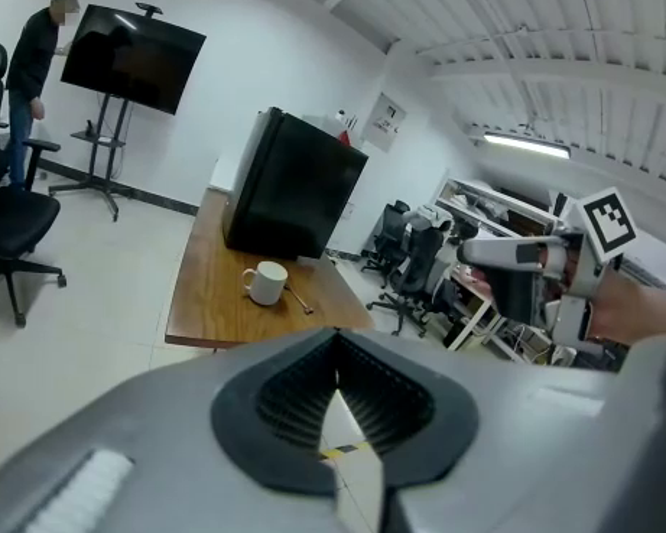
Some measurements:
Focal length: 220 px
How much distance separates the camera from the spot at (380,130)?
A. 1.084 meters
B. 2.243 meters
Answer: B
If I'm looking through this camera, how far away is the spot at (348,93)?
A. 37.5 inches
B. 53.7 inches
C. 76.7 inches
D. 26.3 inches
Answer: C
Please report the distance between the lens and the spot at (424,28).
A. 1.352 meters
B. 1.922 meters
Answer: A
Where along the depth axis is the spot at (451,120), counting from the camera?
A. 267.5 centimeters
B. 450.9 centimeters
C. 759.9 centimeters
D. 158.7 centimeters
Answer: A
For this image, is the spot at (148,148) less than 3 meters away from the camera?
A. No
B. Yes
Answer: B
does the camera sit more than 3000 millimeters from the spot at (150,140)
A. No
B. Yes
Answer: A
